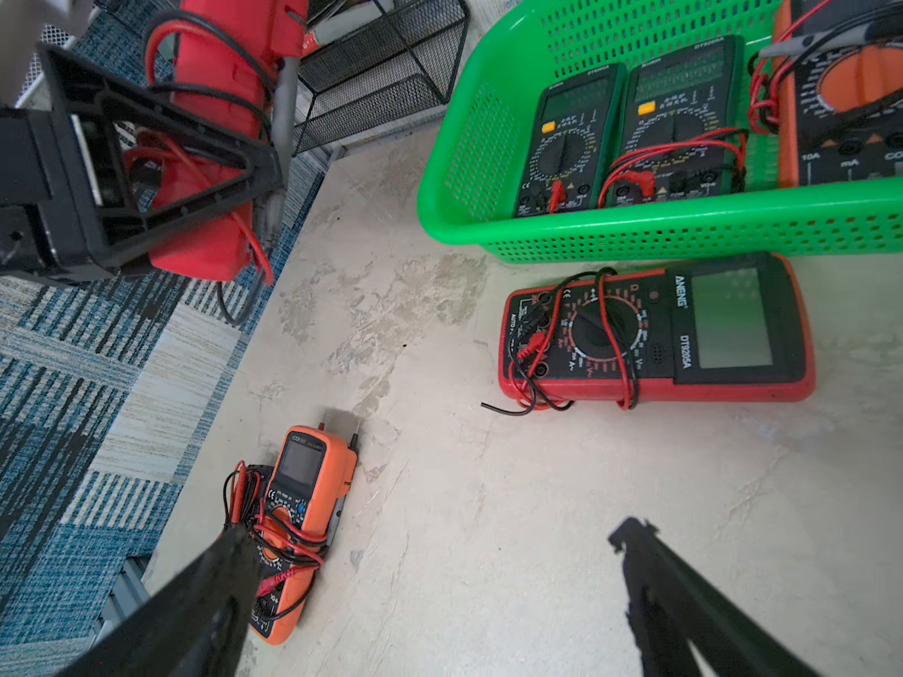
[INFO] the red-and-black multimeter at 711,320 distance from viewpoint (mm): 239
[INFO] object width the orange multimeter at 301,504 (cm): 7.8
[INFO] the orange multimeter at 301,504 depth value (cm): 36.4
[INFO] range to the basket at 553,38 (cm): 39.0
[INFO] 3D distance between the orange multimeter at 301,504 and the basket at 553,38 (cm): 50.1
